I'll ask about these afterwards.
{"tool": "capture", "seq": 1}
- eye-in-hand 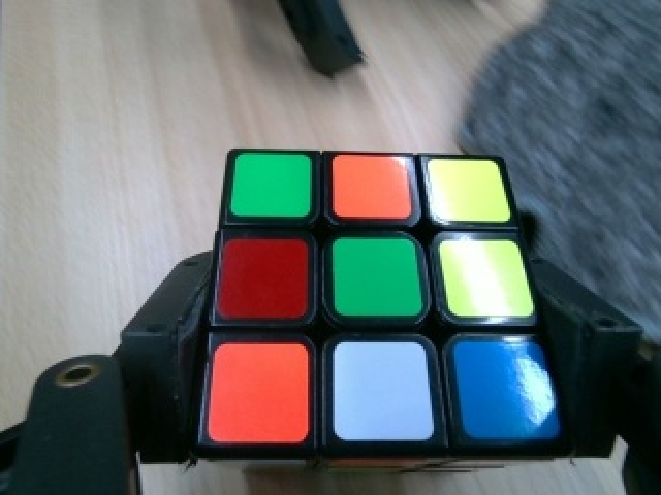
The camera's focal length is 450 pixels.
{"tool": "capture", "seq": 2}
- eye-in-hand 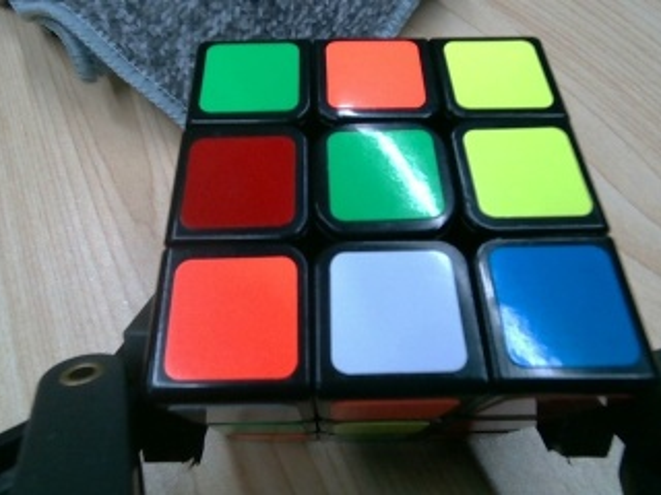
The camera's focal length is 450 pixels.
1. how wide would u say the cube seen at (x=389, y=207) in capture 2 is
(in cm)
1.8 cm.
